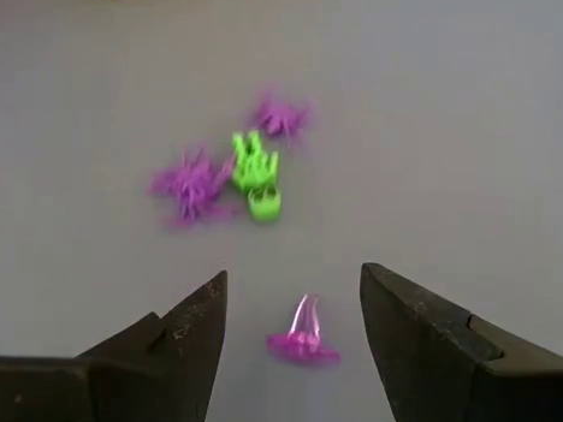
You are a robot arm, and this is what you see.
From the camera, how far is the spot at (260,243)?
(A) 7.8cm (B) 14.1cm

(B) 14.1cm

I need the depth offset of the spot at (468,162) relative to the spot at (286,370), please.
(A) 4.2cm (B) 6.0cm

(A) 4.2cm

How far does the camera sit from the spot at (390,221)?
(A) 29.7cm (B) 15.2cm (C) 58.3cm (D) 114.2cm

(B) 15.2cm

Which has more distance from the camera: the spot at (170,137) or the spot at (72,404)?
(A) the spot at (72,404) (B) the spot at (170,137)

(B) the spot at (170,137)

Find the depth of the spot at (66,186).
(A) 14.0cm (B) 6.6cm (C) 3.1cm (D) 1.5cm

(A) 14.0cm

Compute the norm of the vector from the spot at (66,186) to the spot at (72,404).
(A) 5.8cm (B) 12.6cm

(B) 12.6cm

